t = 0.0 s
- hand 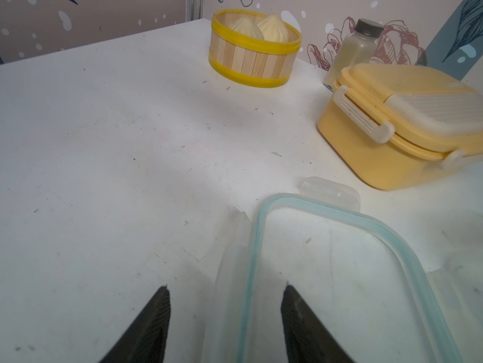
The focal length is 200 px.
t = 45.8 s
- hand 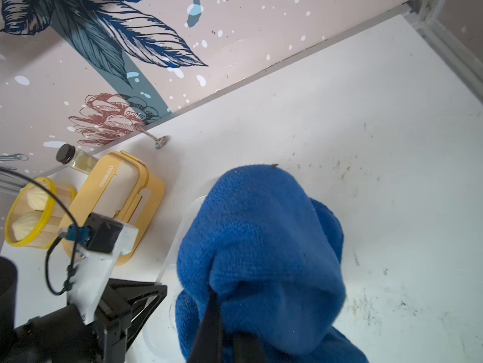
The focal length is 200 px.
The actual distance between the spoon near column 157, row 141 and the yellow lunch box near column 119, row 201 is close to 18.8 cm.
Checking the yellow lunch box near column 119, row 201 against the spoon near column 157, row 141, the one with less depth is the yellow lunch box.
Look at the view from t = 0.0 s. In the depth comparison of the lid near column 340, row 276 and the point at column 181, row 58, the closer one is the lid near column 340, row 276.
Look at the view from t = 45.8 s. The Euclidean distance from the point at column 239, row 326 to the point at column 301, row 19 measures 52.5 cm.
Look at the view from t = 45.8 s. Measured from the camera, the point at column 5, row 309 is 12.3 cm away.
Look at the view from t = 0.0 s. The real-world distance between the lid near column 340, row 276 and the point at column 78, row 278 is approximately 20.3 cm.
